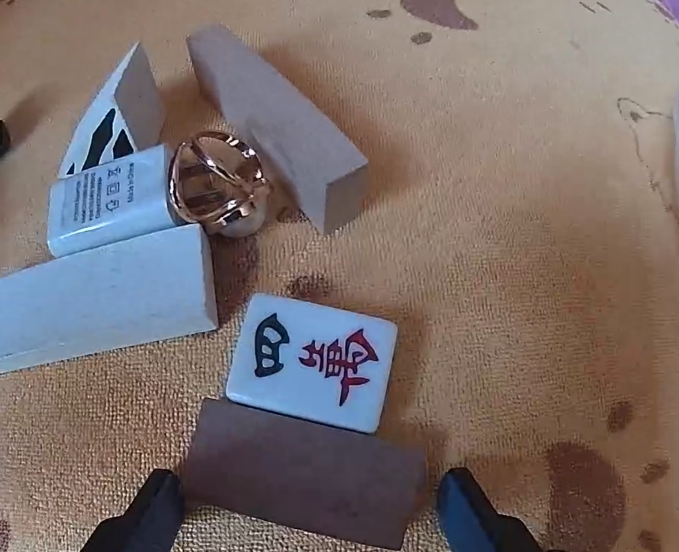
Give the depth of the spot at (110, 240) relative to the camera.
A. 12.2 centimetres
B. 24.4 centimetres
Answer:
A
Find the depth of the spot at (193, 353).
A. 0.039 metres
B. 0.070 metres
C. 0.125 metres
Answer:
C
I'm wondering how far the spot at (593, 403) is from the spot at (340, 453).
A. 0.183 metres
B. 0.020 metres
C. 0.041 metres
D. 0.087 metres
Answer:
D
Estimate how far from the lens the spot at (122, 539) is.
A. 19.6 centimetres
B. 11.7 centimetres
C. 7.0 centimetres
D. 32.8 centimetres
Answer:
C
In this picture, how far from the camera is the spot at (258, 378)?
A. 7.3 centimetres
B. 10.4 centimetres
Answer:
B
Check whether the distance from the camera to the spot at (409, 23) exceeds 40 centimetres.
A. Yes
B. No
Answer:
B
